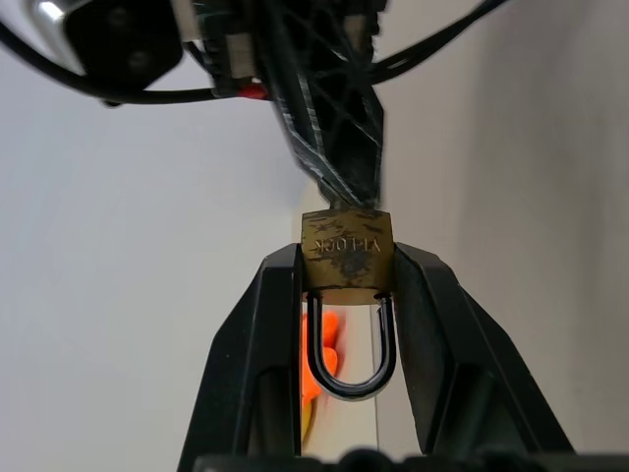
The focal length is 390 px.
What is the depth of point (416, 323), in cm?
7.6
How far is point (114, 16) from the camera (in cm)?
12.4
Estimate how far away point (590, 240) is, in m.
0.15
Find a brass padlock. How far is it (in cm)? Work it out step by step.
Location: (346, 243)
Endpoints: (304, 256), (392, 256)
Size in the image = 392 − 304 = 88 px
Real size ≈ 2.2 cm
Depth = focal length × real size / size in the image = 390 × 2.2 / 88 = 9.8 cm
